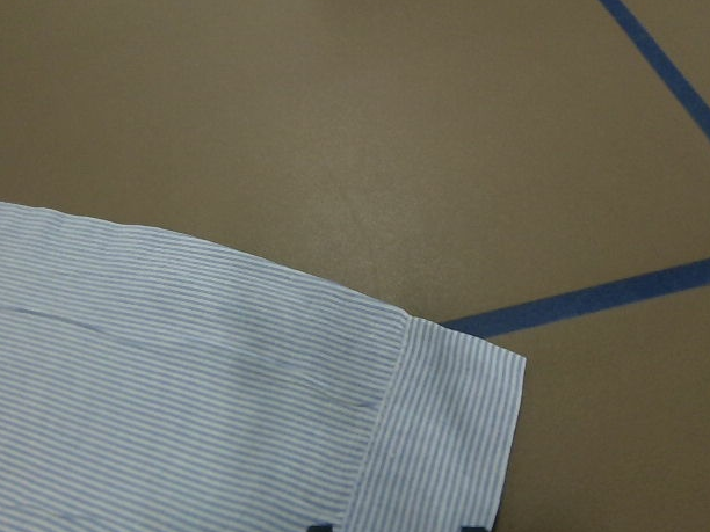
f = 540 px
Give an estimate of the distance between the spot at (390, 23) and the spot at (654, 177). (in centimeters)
16.3 cm
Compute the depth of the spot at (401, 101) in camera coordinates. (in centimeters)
I'd say 26.7 cm.
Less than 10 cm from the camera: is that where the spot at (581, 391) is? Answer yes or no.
no
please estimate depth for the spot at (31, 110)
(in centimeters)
About 30.2 cm.
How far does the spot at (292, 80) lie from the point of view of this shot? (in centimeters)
28.6 cm from the camera.
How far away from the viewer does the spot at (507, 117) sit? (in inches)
About 9.9 in from the camera.
